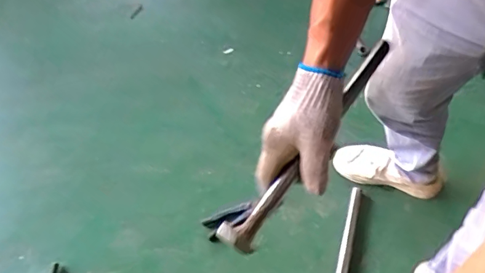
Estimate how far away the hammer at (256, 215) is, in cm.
50.3
